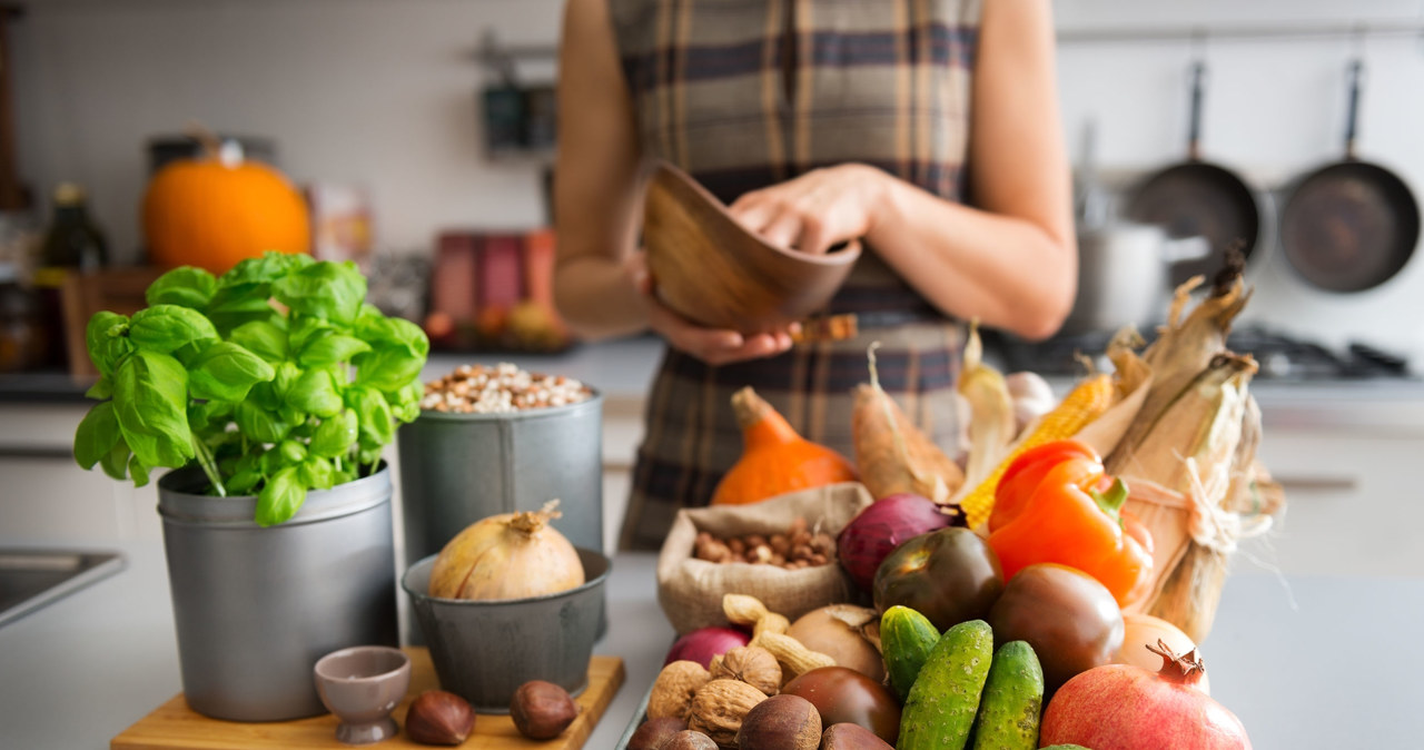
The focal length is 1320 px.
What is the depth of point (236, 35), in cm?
263.0
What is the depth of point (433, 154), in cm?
261.5
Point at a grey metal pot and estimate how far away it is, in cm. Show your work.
Position in the image: (275, 591)
Edges: (181, 668), (389, 494)
Size in pixels = √((389 − 181)² + (668 − 494)²) = 271 px
Actual size ≈ 16.7 cm
Distance = focal length × actual size / size in pixels = 1320 × 16.7 / 271 = 81.3 cm
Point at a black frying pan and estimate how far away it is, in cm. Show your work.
Position in the image: (1200, 199)
Edges: (1193, 66), (1215, 274)
Size in pixels = √((1215 − 1193)² + (274 − 66)²) = 209 px
Actual size ≈ 37.2 cm
Distance = focal length × actual size / size in pixels = 1320 × 37.2 / 209 = 234.9 cm
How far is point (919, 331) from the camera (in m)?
1.314
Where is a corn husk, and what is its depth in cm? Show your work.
Position in the image: (1194, 491)
Edges: (1174, 622), (1219, 355)
Size in pixels = √((1219 − 1174)² + (622 − 355)²) = 271 px
Actual size ≈ 17.3 cm
Distance = focal length × actual size / size in pixels = 1320 × 17.3 / 271 = 84.3 cm
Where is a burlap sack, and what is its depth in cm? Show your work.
Position in the image: (761, 582)
Edges: (659, 591), (872, 500)
Size in pixels = √((872 − 659)² + (591 − 500)²) = 232 px
Actual size ≈ 15.2 cm
Distance = focal length × actual size / size in pixels = 1320 × 15.2 / 232 = 86.5 cm
